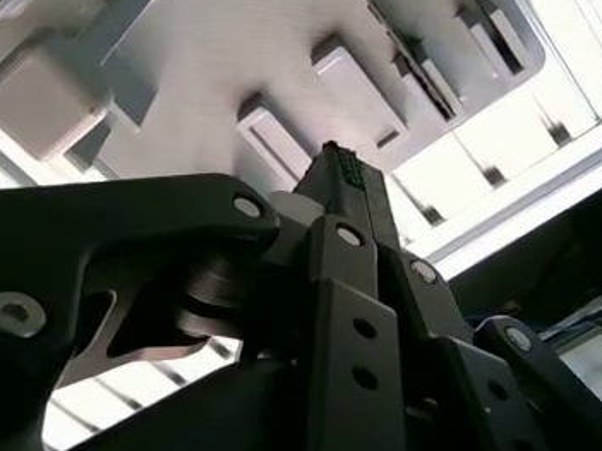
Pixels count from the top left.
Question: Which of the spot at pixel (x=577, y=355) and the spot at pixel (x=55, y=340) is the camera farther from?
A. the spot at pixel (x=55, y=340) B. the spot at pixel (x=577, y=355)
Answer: B

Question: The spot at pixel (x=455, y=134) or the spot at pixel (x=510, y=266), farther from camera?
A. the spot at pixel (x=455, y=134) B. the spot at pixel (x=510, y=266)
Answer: B

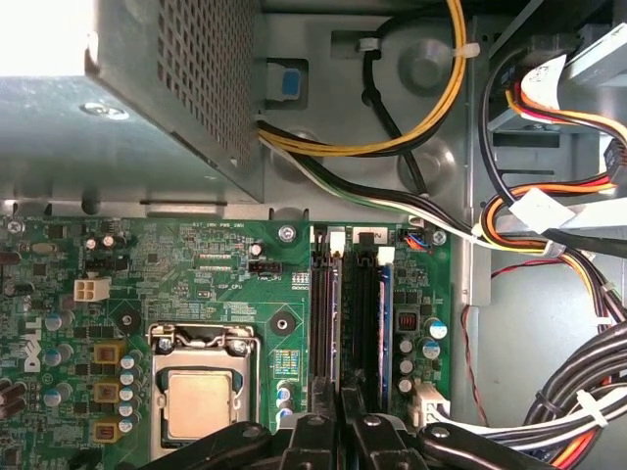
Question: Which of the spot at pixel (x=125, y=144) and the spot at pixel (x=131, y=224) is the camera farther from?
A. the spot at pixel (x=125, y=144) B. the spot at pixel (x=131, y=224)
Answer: B

